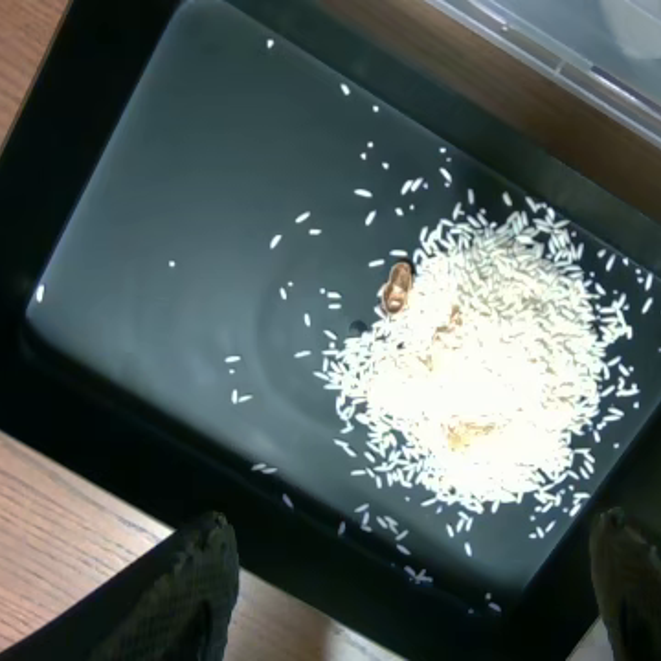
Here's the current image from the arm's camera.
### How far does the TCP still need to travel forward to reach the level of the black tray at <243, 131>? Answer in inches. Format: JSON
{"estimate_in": 6.9}

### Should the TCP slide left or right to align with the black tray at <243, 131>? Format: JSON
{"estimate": "left"}

